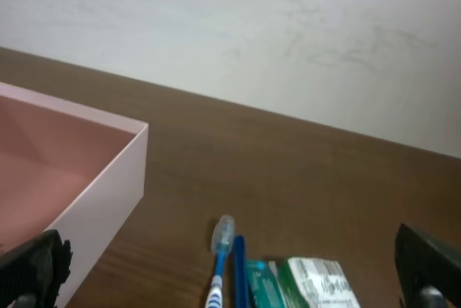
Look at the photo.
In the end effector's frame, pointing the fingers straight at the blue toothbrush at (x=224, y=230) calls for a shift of 5 millimetres right and 147 millimetres down.
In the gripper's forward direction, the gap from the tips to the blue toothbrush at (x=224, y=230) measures 172 millimetres.
